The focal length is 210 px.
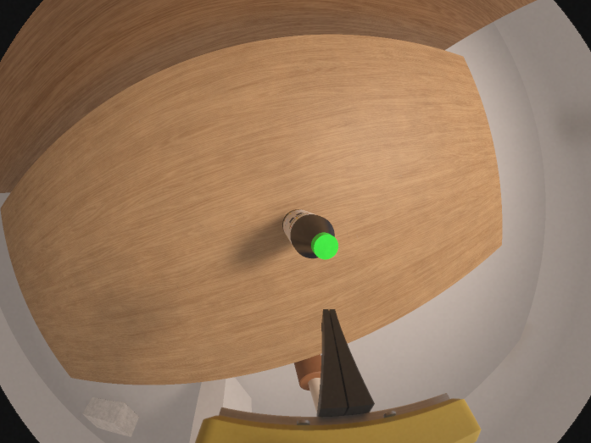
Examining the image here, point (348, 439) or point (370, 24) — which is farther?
point (370, 24)

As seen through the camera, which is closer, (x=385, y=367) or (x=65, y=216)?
(x=65, y=216)

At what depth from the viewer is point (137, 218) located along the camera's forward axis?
367 millimetres

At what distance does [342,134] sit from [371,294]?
38.3 centimetres

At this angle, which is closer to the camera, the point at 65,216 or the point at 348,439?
the point at 348,439

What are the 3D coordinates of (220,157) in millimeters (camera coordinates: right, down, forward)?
(-148, -127, 384)

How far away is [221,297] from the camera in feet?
1.375

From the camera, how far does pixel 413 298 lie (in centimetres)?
50.9

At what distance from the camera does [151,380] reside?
412 millimetres

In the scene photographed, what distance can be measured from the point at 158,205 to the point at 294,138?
0.314m

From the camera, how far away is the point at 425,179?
46.7 cm

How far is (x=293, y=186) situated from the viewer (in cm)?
41.6

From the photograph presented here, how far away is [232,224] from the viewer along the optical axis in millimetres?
405

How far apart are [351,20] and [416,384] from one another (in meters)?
2.895

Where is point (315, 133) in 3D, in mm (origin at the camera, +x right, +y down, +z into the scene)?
(40, -182, 409)

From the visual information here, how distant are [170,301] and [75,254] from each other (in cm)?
32.5

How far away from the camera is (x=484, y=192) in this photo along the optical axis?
0.522 m
